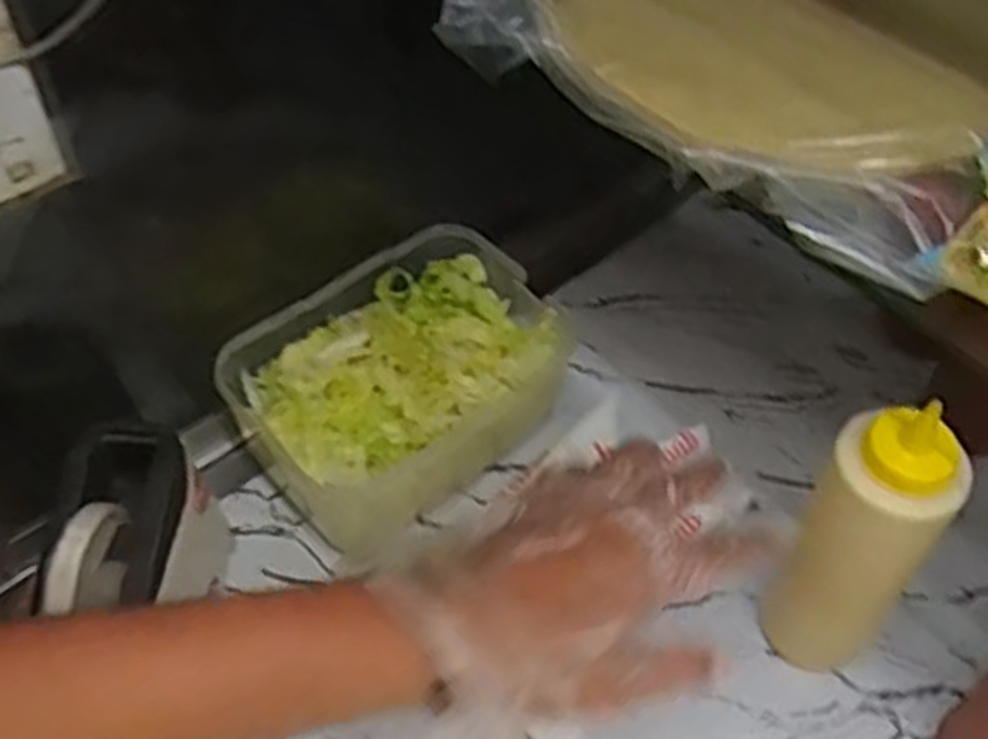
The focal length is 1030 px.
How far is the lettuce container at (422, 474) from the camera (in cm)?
65.4
